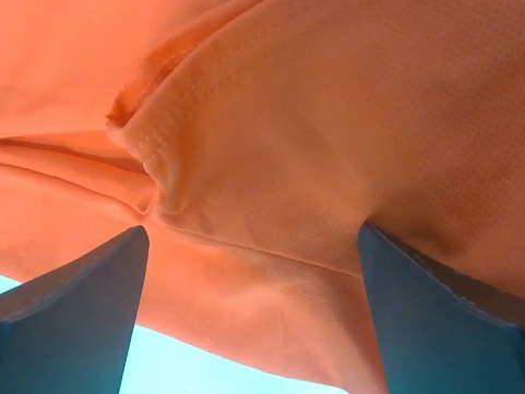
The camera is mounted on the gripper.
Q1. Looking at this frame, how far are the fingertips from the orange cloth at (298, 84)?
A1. 6 cm

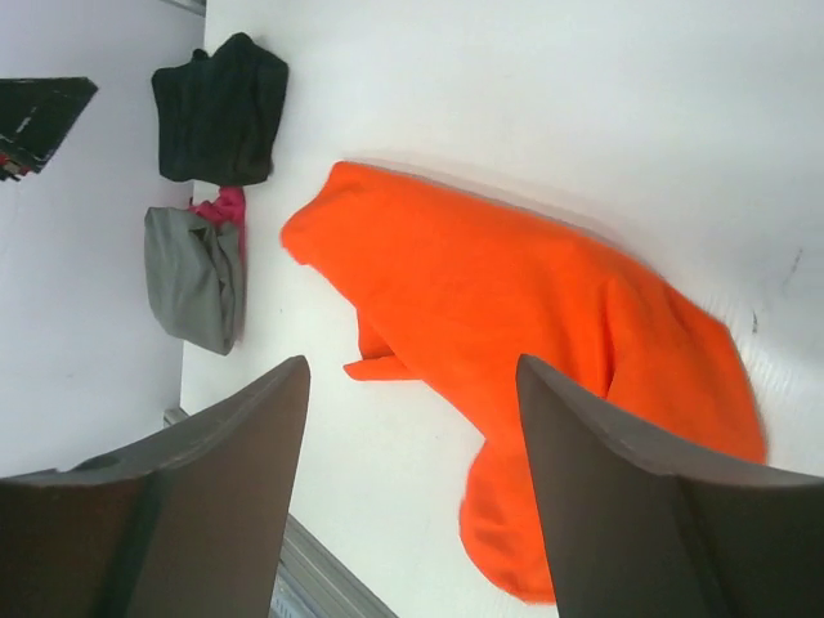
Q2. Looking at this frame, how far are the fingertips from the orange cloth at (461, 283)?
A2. 30 cm

